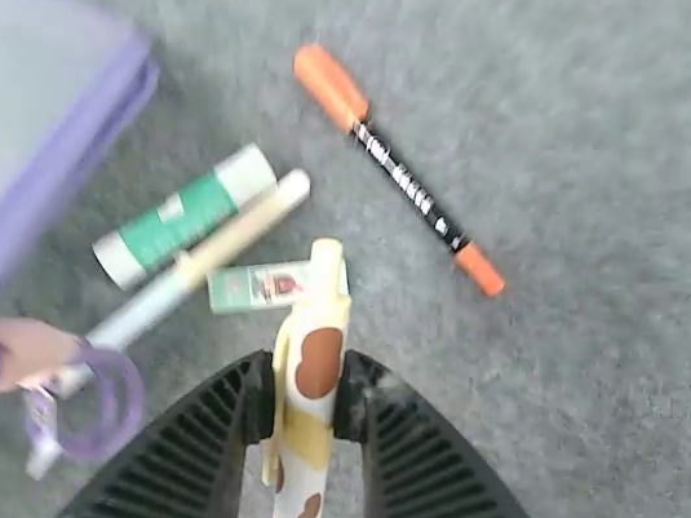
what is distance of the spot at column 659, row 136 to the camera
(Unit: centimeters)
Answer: Around 28.9 centimeters
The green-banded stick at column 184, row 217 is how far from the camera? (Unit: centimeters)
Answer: Around 24.4 centimeters
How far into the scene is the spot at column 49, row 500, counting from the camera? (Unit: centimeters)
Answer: Around 24.2 centimeters
